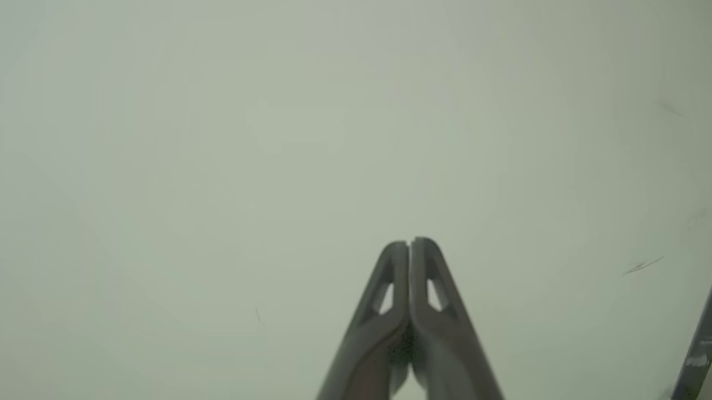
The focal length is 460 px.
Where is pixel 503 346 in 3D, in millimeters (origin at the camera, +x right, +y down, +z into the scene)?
(275, 275, 835)

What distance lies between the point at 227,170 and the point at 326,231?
185 millimetres

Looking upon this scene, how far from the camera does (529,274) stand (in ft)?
2.520

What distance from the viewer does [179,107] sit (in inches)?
28.18

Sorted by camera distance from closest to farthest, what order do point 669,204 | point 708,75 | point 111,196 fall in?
point 708,75
point 669,204
point 111,196

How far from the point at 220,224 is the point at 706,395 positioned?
94.0 cm

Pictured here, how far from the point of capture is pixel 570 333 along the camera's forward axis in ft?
2.644

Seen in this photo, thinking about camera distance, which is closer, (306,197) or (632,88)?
(632,88)

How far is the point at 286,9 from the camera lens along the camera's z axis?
64.6 cm

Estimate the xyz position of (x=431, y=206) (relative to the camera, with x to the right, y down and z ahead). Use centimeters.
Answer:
(12.0, 1.1, 73.8)

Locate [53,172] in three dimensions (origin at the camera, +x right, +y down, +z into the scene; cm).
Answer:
(-49.2, -4.3, 78.1)

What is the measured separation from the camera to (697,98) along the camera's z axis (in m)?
0.621

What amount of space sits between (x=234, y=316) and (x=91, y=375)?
1.270 ft

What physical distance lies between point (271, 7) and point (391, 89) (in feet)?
0.634

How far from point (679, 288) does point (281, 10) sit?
0.772 meters

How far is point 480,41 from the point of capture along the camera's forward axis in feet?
2.070

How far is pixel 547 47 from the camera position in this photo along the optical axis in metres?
0.623

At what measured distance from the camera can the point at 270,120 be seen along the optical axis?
71.1cm

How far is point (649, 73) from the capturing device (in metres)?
0.618

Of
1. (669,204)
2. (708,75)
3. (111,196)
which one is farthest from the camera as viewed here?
(111,196)

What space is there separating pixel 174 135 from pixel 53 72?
0.190 meters

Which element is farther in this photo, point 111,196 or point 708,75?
point 111,196
